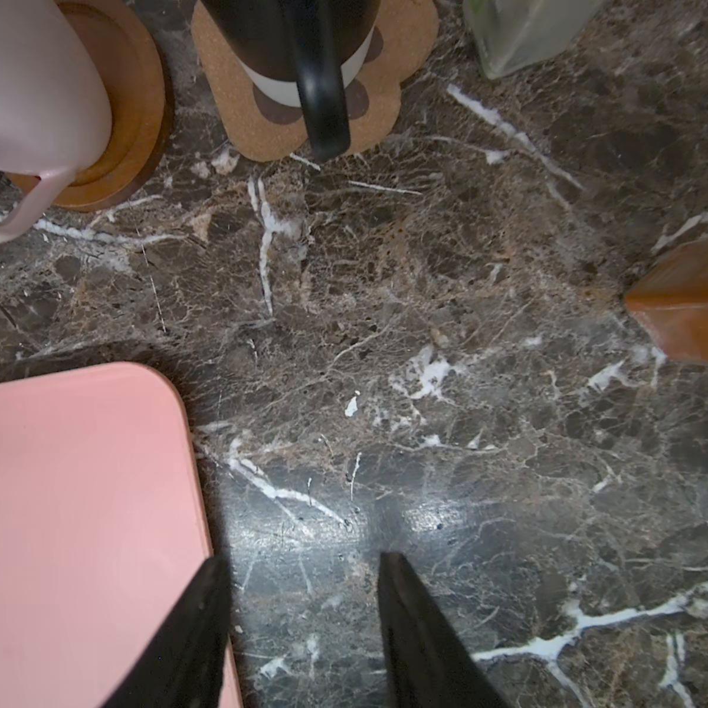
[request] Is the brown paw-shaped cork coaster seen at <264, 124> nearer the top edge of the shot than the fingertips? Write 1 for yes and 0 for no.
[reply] 1.
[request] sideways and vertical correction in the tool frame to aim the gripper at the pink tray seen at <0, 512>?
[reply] To line the gripper up with the pink tray seen at <0, 512> in its own frame, it should move 19.2 centimeters to the left and 11.2 centimeters down.
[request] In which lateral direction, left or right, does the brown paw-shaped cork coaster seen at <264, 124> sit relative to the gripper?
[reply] It's left for the brown paw-shaped cork coaster seen at <264, 124>.
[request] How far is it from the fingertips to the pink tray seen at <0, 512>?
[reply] Looks like 25.4 centimeters.
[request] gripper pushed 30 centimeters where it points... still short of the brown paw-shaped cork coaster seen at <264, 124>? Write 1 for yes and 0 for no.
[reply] 0
